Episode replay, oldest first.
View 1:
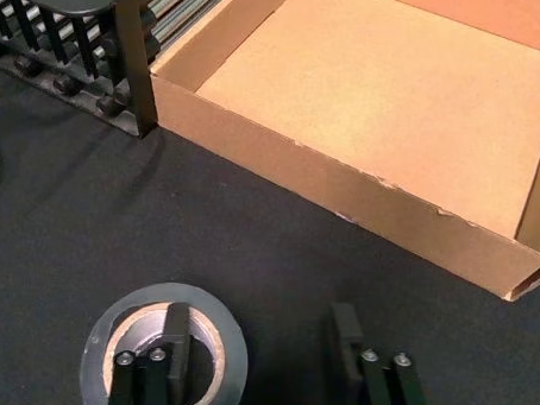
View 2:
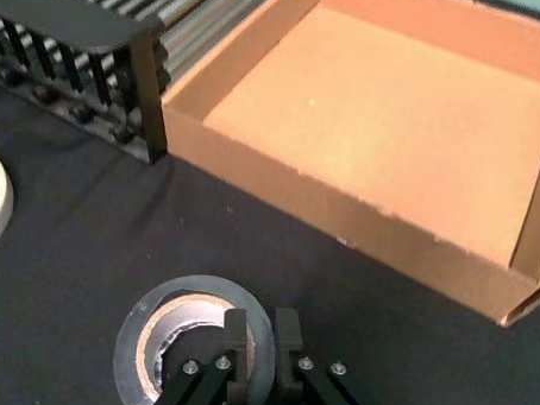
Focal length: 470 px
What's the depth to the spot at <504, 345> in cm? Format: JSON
{"answer_cm": 21.7}
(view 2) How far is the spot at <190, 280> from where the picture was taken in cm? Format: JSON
{"answer_cm": 19.6}
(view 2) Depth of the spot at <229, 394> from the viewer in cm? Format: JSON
{"answer_cm": 15.0}
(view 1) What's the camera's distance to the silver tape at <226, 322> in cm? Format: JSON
{"answer_cm": 18.9}
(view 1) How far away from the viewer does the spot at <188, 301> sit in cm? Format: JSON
{"answer_cm": 18.8}
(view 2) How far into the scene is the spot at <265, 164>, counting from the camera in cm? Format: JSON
{"answer_cm": 23.1}
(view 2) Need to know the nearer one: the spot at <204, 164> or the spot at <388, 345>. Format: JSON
{"answer": "spot at <388, 345>"}
